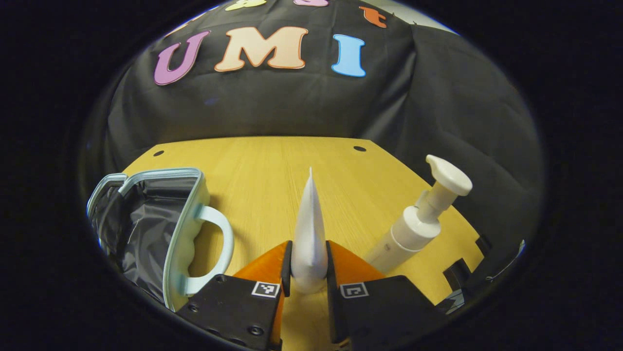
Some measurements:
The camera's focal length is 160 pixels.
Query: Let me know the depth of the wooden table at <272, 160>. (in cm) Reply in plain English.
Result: The wooden table at <272, 160> sits 46.2 centimeters from the camera.
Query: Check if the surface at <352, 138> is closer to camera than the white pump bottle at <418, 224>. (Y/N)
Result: N.
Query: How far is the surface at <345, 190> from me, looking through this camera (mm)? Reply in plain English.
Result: The z-distance from the camera to the surface at <345, 190> is 369 millimeters.
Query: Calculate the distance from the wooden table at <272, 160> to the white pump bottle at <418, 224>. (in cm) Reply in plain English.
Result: The actual distance between the wooden table at <272, 160> and the white pump bottle at <418, 224> is close to 42.5 centimeters.
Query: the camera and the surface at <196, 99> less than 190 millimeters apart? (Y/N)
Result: N.
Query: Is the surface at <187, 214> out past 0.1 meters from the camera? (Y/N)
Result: Y.
